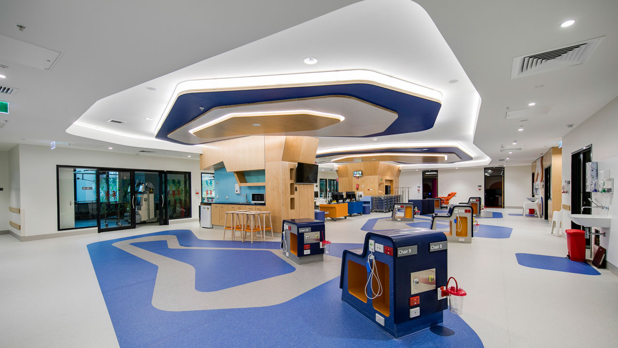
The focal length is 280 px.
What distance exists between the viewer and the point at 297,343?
2.81m

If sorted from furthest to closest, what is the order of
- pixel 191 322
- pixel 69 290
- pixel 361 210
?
pixel 361 210 > pixel 69 290 > pixel 191 322

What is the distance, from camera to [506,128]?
7.39 m

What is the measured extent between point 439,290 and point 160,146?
10.1 metres

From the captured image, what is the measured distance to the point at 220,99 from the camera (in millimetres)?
5293

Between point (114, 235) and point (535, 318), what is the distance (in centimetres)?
1174

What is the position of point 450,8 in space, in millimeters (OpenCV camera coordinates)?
(1213, -1416, 2365)

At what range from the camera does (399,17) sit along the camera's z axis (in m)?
3.22

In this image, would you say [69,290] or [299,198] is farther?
[299,198]

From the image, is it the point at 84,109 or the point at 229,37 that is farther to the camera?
the point at 84,109

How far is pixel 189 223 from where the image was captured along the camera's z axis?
41.6ft

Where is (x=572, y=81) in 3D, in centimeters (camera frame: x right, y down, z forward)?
(391, -137, 409)

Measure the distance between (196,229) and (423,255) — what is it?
378 inches

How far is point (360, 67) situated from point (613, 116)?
4.72 metres

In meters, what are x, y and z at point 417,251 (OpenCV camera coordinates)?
(1.21, 0.85, 3.05)

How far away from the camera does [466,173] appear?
23.7 meters

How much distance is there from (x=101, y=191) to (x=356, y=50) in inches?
451

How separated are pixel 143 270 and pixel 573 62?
25.2ft

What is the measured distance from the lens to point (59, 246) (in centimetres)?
805

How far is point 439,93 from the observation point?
5.79 meters

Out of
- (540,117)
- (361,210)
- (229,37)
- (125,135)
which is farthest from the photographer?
(361,210)

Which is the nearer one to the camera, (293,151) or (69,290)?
(69,290)

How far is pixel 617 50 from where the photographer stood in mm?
3154
